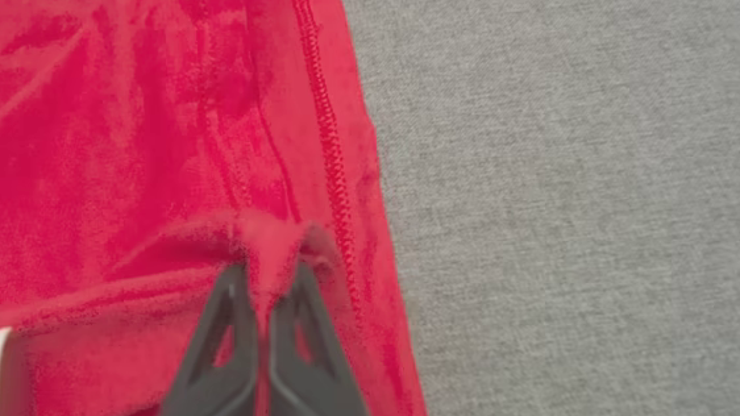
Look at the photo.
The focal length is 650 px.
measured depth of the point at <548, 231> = 17.5 centimeters
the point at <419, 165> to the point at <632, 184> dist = 5.5 centimeters
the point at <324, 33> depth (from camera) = 20.1 centimeters
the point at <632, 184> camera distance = 18.4 centimeters
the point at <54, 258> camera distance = 16.0 centimeters
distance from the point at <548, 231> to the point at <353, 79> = 6.9 centimeters
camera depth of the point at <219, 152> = 17.4 centimeters
